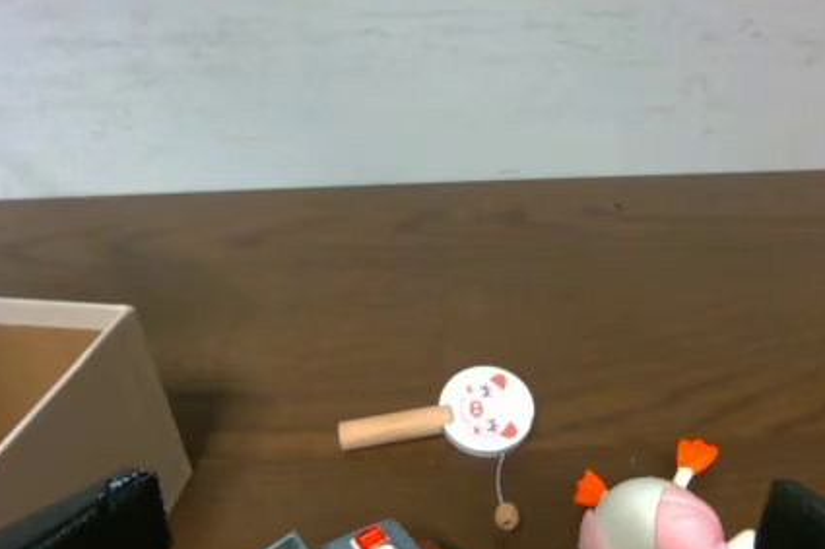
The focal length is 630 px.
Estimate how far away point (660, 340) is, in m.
0.402
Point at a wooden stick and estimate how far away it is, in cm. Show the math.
Location: (412, 423)
Endpoints: (338, 436), (451, 418)
Span in pixels = √((451 - 338)² + (436 - 418)²) = 114 px
Physical span ≈ 5.8 cm
Distance from the camera = focal length × physical span / span in pixels = 630 × 5.8 / 114 = 32.1 cm
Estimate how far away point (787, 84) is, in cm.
58.3
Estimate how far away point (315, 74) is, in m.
0.554
